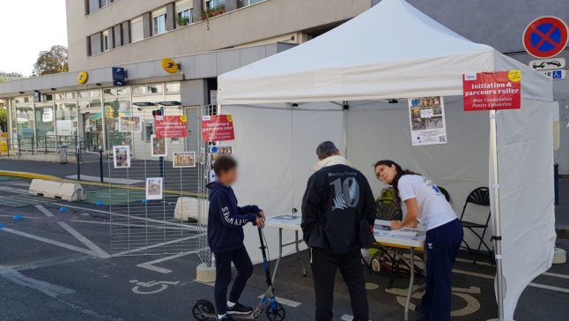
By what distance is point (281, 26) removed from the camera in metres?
18.2

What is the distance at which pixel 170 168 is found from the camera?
8.57 m

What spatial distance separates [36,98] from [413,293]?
99.9 feet

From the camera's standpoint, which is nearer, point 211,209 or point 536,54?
point 211,209

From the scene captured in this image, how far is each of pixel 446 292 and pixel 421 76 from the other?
192 cm

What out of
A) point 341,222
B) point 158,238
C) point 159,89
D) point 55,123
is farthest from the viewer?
point 55,123

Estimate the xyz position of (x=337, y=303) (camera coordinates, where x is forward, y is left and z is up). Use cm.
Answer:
(490, -55, -148)

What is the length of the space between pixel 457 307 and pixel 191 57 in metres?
16.8

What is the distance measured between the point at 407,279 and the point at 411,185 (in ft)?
6.12

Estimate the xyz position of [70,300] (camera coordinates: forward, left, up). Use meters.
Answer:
(5.20, 2.32, -1.51)

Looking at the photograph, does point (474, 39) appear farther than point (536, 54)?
Yes

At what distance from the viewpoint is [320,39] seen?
19.0 feet

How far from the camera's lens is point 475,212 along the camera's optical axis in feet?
21.6

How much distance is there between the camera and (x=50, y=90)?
1143 inches

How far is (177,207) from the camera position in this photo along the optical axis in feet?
31.6

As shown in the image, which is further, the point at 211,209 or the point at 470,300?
the point at 470,300

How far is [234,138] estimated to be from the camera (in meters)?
5.84

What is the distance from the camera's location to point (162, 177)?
7001 millimetres

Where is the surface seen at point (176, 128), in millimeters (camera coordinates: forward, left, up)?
(6416, 1451, 433)

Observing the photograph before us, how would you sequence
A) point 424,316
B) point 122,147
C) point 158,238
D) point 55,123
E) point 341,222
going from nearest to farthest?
point 341,222, point 424,316, point 122,147, point 158,238, point 55,123

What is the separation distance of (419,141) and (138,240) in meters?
5.51

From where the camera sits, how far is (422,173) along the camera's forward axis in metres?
7.08

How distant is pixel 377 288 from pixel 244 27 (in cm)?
1625
